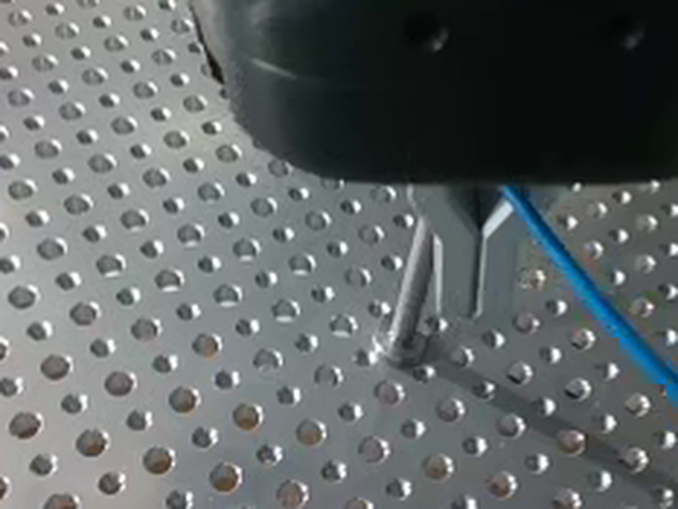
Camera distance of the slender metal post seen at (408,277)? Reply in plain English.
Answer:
Roughly 26.1 cm.
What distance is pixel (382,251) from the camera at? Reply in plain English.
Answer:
I'd say 31.6 cm.
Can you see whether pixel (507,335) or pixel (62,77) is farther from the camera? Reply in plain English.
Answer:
Pixel (62,77) is the more distant one.
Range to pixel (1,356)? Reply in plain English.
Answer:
28.9 cm.
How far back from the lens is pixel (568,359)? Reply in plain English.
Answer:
29.6 cm, roughly.
